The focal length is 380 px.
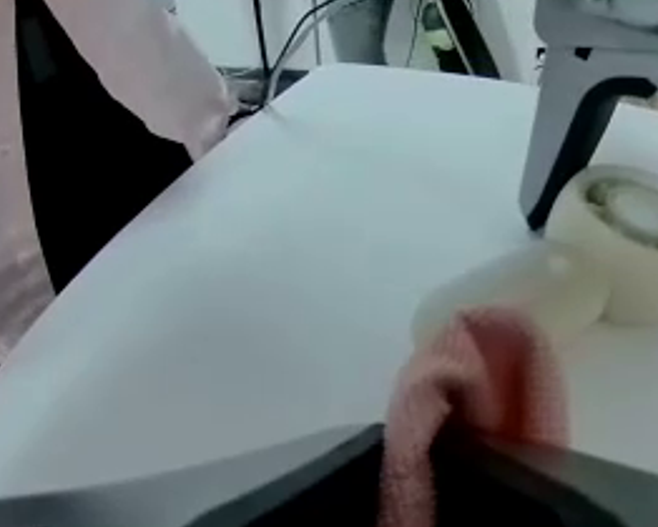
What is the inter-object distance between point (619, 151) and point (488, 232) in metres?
0.163

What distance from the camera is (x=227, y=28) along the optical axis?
2.254m

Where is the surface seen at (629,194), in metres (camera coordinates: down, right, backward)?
(-0.029, 0.131, -0.132)

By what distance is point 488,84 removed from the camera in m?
0.333

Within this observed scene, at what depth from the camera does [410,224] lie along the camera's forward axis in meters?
0.198

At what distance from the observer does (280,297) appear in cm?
17.1

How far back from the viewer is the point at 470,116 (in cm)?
28.3

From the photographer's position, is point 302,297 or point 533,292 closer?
point 533,292

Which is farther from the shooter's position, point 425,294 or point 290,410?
point 425,294

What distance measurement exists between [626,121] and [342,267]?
0.306 metres

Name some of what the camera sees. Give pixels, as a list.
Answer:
- pink cloth [408,480]

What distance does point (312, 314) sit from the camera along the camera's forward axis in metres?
0.162

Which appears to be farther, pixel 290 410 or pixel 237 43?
pixel 237 43

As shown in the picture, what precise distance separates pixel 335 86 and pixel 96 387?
313mm

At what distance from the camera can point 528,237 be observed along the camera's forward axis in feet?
0.594

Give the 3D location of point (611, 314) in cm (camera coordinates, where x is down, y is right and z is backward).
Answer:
(2.5, 11.9, -13.4)

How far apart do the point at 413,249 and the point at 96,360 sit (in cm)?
15.1

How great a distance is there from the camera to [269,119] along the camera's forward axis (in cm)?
30.6
